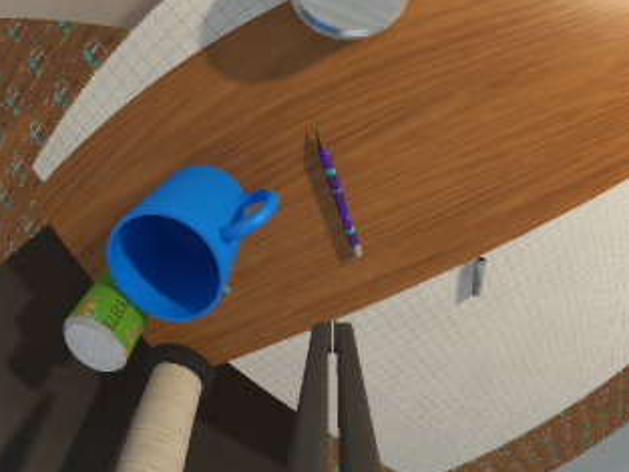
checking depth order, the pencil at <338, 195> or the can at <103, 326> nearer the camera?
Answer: the can
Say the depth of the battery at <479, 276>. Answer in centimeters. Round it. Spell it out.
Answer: thirty-two centimetres
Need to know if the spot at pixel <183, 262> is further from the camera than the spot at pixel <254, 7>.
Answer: yes
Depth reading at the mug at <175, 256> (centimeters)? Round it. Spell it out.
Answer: twenty-nine centimetres
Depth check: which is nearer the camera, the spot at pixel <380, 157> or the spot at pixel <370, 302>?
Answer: the spot at pixel <380, 157>
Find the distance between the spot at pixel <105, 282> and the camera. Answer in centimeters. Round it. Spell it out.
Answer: twenty-two centimetres
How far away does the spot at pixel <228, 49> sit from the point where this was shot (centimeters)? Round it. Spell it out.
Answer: twenty-four centimetres
